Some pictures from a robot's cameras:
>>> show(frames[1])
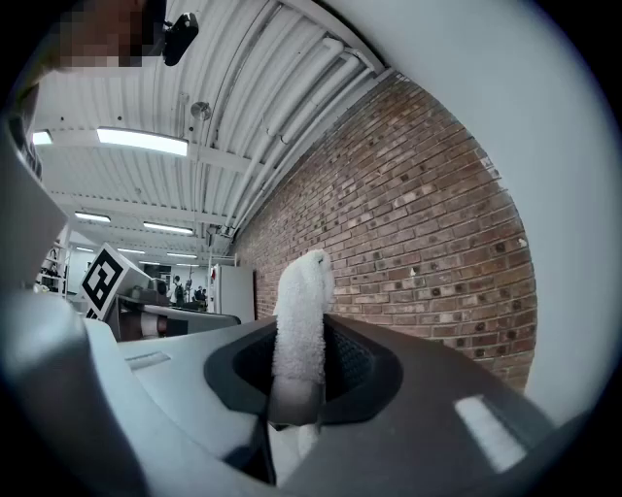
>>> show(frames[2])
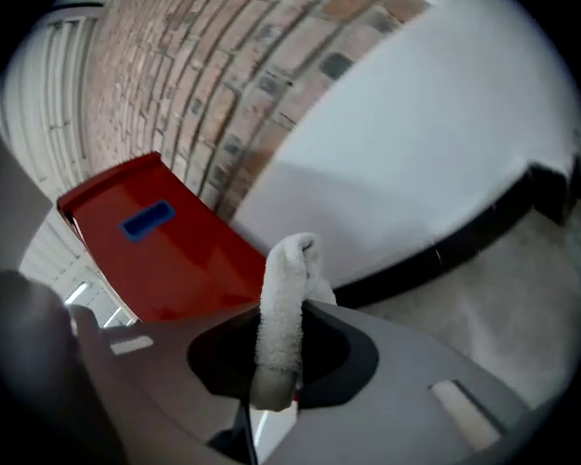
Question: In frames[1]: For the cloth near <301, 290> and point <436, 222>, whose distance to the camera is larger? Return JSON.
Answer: {"answer": "point <436, 222>"}

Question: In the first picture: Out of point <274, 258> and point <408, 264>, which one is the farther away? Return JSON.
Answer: {"answer": "point <274, 258>"}

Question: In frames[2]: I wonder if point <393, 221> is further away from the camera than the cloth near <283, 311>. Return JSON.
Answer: {"answer": true}

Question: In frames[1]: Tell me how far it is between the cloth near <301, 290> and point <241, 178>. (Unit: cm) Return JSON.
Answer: {"answer_cm": 258.9}

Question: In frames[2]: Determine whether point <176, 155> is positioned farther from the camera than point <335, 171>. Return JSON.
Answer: {"answer": true}

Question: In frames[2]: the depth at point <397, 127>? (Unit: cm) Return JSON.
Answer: {"answer_cm": 11.9}

